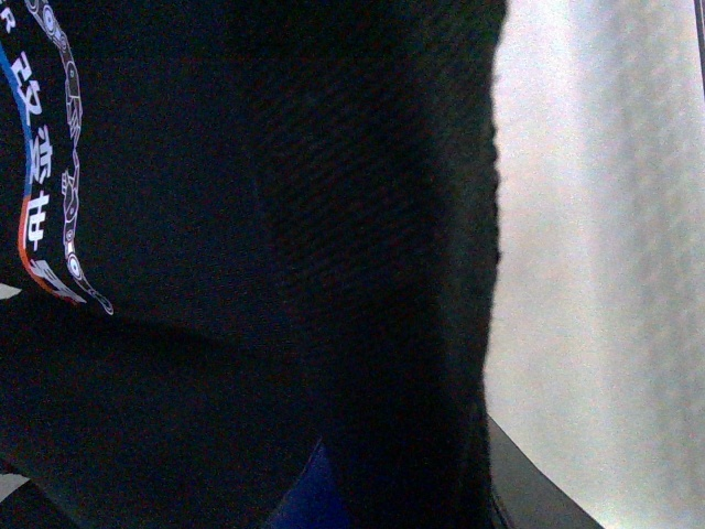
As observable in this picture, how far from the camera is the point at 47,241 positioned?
0.241m

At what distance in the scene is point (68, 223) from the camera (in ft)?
0.758

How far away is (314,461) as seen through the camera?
0.242ft

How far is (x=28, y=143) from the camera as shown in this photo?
245 mm

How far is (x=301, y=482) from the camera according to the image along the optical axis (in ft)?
0.230

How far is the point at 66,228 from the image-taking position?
23.2 centimetres
